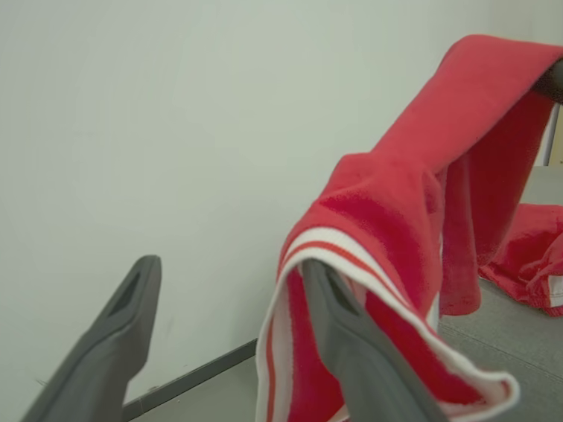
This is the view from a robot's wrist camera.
Give the depth of the spot at (249, 149) relative to the camera. A rough figure will do.
Roughly 832 mm.
Need to know the nearer one: the spot at (29, 222) or the spot at (278, 50).
The spot at (29, 222) is closest.
How far does the spot at (195, 161) lie from the point of view of this shot? A rough figure will do.
Estimated at 762 mm.
How far apart are the spot at (195, 161) and the spot at (278, 50) in real space, point to point? A rough figure will do.
305 mm
Say how far the spot at (51, 99) is from the spot at (29, 222). A rough figure will do.
I'd say 219 mm.
